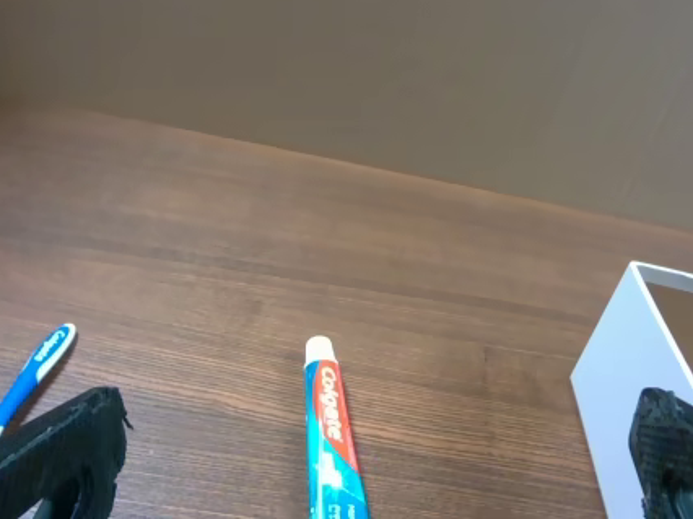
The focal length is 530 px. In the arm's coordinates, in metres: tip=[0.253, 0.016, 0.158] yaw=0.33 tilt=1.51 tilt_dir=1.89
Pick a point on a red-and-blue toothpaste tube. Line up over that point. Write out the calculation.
Red-and-blue toothpaste tube: pixel (331, 438)
Going straight down, the gripper lands: below the image
Error right in the image ≈ 0.004 m
Error up in the image ≈ 0.117 m
Image right, in the arm's axes = (cos(yaw), sin(yaw)) = (cos(0.33), sin(0.33)) = (0.946, 0.324)
Image up, in the arm's axes = (-sin(yaw), cos(yaw)) = (-0.324, 0.946)
Move = error right * image right + error up * image up = 0.004 * (0.946, 0.324) + 0.117 * (-0.324, 0.946) = (-0.034, 0.112) m
Target = tip + move = (0.253, 0.016) + (-0.034, 0.112) = (0.219, 0.128) m
Distance to move = sqrt((-0.034)^2 + 0.112^2) = 0.117 m
Lined up before the move (within 0.02 m)? 0.117 >= 0.02, so no
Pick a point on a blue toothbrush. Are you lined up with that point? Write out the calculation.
Blue toothbrush: pixel (18, 389)
Going straight down, the gripper lands: below the image
Error right in the image ≈ -0.159 m
Error up in the image ≈ 0.126 m
Image right, in the arm's axes = (cos(yaw), sin(yaw)) = (cos(0.33), sin(0.33)) = (0.946, 0.324)
Image up, in the arm's axes = (-sin(yaw), cos(yaw)) = (-0.324, 0.946)
Move = error right * image right + error up * image up = -0.159 * (0.946, 0.324) + 0.126 * (-0.324, 0.946) = (-0.191, 0.068) m
Target = tip + move = (0.253, 0.016) + (-0.191, 0.068) = (0.062, 0.084) m
Distance to move = sqrt((-0.191)^2 + 0.068^2) = 0.203 m
Lined up (within 0.02 m)? 0.203 >= 0.02, so no
